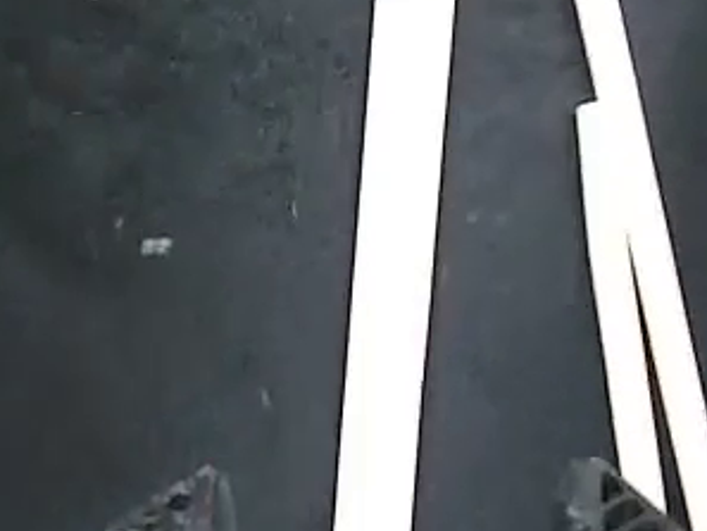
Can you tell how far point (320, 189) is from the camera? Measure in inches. Estimated at 6.4 in.
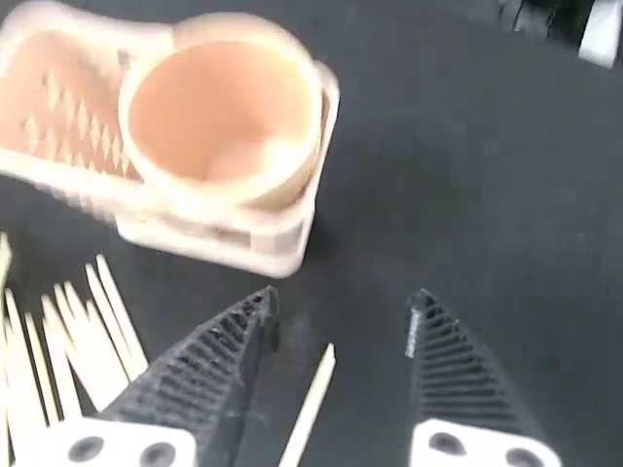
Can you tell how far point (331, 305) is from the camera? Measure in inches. Estimated at 12.7 in.
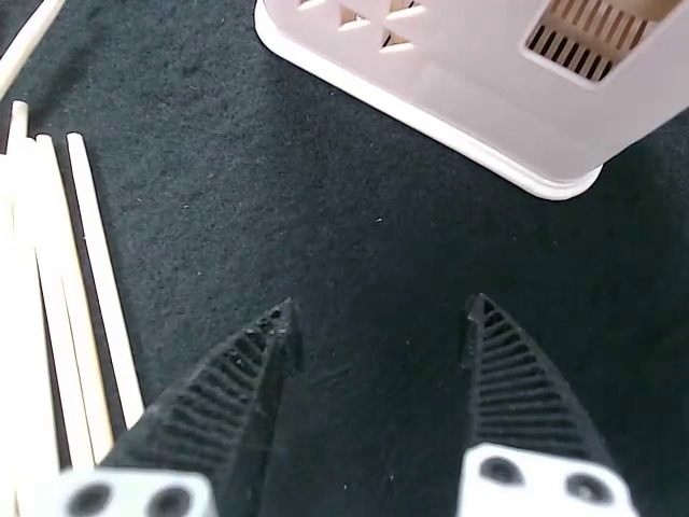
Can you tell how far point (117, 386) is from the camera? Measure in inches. Estimated at 6.2 in.
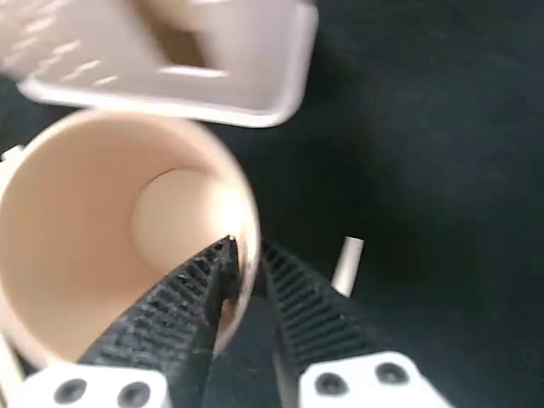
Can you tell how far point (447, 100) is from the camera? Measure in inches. Estimated at 7.9 in.
